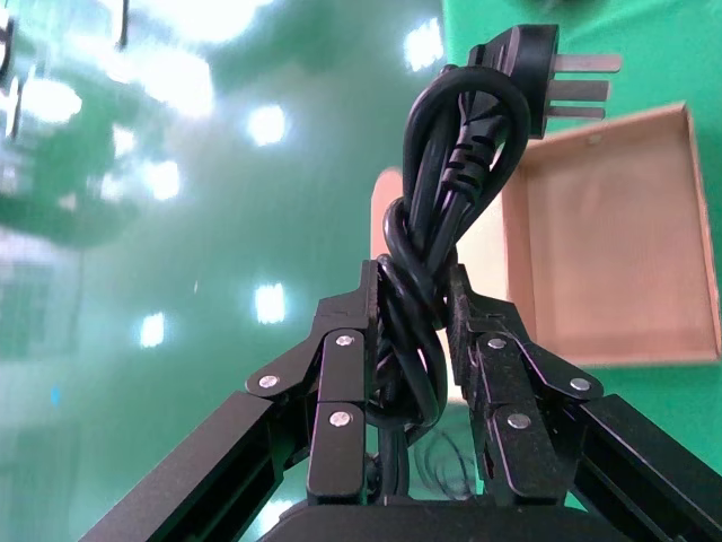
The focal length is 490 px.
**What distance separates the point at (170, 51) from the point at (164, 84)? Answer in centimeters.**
Approximately 7 centimeters.

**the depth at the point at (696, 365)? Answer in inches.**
Approximately 17 inches.

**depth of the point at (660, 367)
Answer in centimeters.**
Approximately 44 centimeters.

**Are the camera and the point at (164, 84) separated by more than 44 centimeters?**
Yes.

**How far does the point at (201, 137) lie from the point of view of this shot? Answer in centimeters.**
Approximately 91 centimeters.

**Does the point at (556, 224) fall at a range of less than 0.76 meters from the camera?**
Yes.

